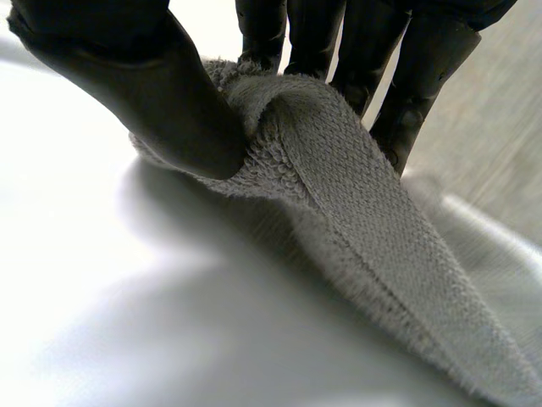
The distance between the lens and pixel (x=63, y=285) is 29.6 cm.
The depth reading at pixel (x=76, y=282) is 30.2 cm.
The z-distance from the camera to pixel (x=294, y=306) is 34.6 cm.
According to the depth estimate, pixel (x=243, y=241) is 39.7 cm from the camera.
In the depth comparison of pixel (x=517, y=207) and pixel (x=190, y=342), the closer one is pixel (x=190, y=342).
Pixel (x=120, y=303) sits 29.8 cm from the camera.
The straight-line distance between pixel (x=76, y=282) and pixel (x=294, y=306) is 20.9 cm.
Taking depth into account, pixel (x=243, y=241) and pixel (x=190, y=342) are 13.7 cm apart.
